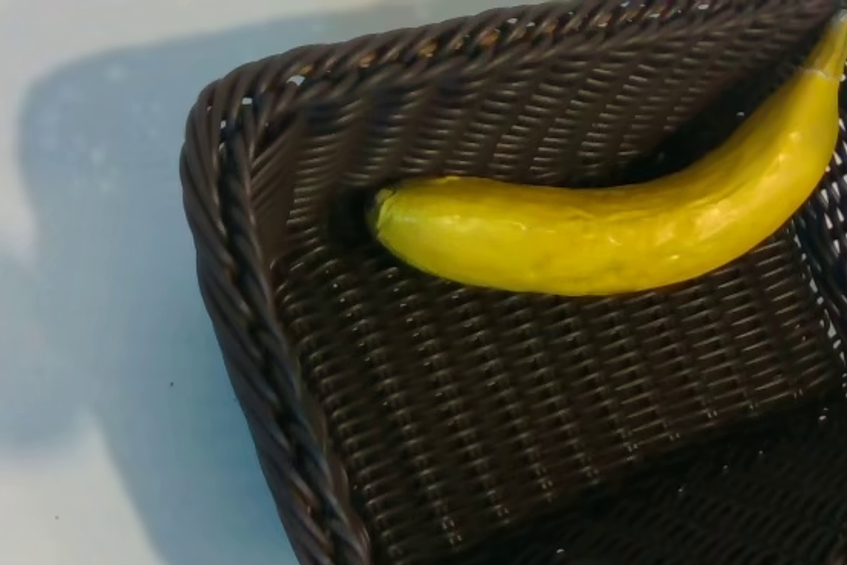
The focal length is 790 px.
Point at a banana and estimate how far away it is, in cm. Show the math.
Location: (614, 231)
Edge pixels: (433, 274), (838, 118)
Apparent size = √((838 − 433)² + (274 − 118)²) = 434 px
Real size ≈ 14.4 cm
Distance from the camera = focal length × real size ÷ apparent size = 790 × 14.4 ÷ 434 = 26.2 cm
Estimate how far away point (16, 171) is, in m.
0.249
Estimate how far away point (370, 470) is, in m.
0.259
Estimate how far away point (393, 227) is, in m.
0.243
